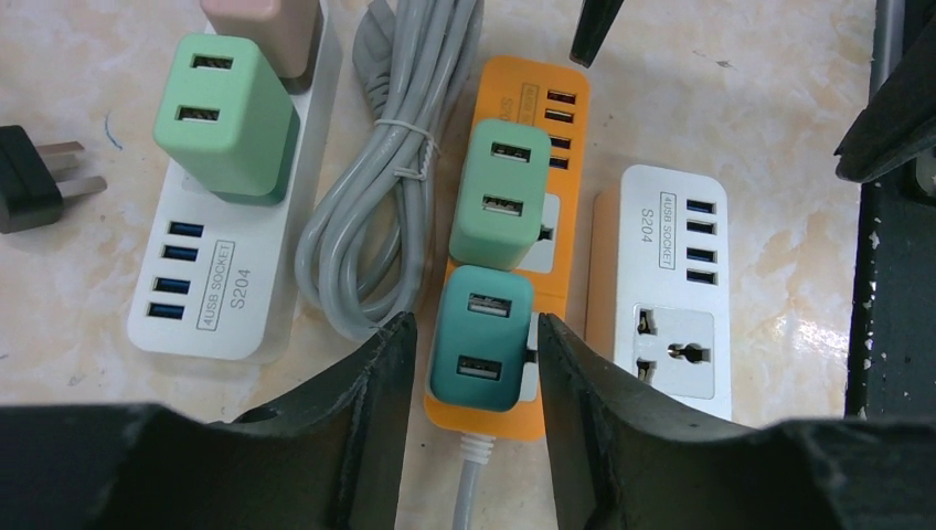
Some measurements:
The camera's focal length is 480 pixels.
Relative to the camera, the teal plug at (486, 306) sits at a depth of 14 cm.
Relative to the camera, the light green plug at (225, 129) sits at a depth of 14 cm.
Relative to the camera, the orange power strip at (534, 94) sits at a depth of 21 cm.
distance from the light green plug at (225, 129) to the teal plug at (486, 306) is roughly 9 cm
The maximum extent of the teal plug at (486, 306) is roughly 4 cm.
